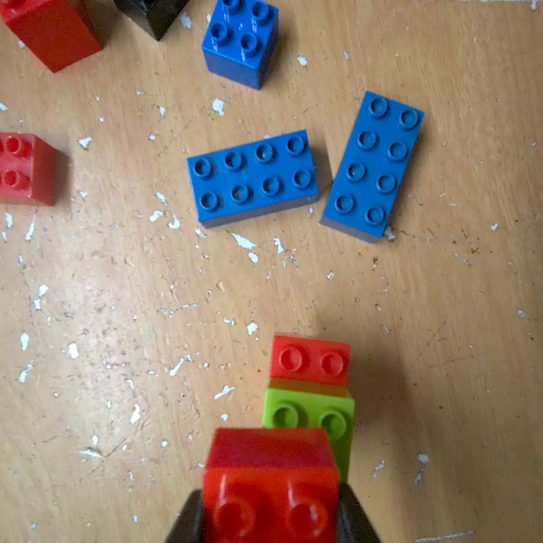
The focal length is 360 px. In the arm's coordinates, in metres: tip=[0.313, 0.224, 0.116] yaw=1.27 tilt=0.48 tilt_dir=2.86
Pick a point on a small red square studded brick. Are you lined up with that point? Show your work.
Small red square studded brick: at (269, 519)
Where the gripper would land: (259, 508)
Gap right in the picture ≈ 0.001 m
Gap up in the picture ≈ 0.006 m (measured in the arm's xy plane; from this camera angle, the point appears below the landing spot)
Picture right, in the arm's axes = (cos(yaw), sin(yaw)) = (cos(1.27), sin(1.27)) = (0.296, 0.955)
Picture up, in the arm's axes = (-sin(yaw), cos(yaw)) = (-0.955, 0.296)
Move = gap right × picture right + gap up × picture up = 0.001 × (0.296, 0.955) + 0.006 × (-0.955, 0.296) = (-0.005, 0.003) m
Goal = tip + move = (0.313, 0.224) + (-0.005, 0.003) = (0.308, 0.227) m
Distance to move = √((-0.005)² + 0.003²) = 0.006 m
Lined up (within 0.02 m)? 0.006 < 0.02, so yes
